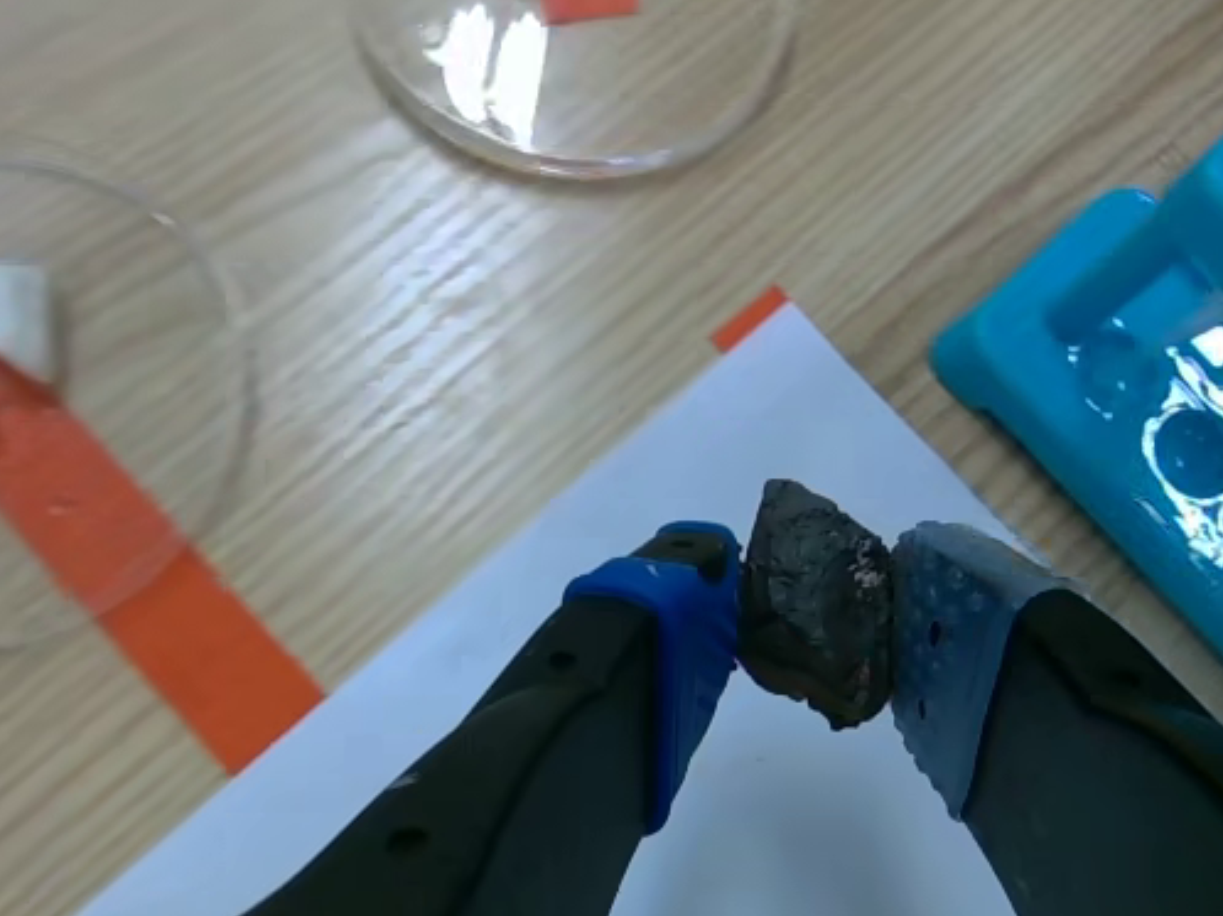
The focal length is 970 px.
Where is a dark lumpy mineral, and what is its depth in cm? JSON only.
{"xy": [821, 573], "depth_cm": 14.4}
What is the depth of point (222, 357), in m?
0.174
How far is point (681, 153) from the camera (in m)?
0.196
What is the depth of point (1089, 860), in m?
0.100
